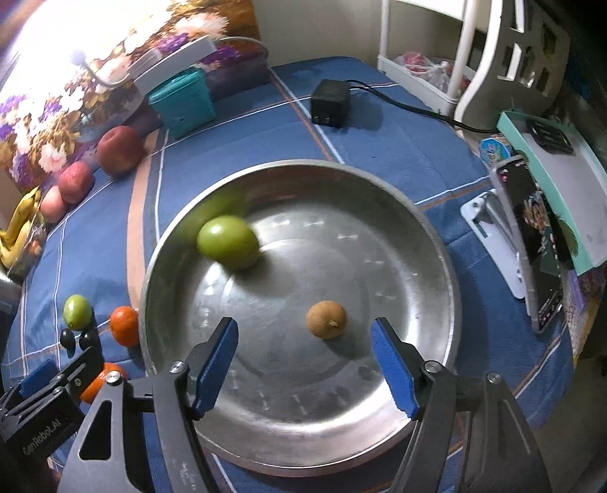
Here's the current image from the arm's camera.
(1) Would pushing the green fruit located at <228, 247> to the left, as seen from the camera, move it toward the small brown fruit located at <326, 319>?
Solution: no
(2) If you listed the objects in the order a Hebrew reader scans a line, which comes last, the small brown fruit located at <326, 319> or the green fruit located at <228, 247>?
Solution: the green fruit
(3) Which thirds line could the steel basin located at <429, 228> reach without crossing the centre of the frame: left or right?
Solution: right
